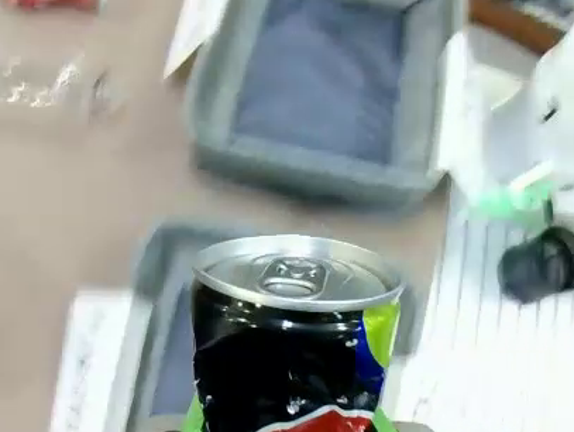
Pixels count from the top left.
Now find how far the dark can at (292,388) is from the point at (329,157). 15.9 inches
How far into the scene is the point at (162,301), counting from the camera? 17.2 inches
please estimate depth for the dark can at (292,388) 4.3 inches
From where the camera sits, does the point at (515,300) lie nearer than the point at (365,204)? nope
Find the distance between the point at (312,229) and the camera. 19.1 inches
Say how far the point at (162,301) is from the point at (515,300). 18.0 inches
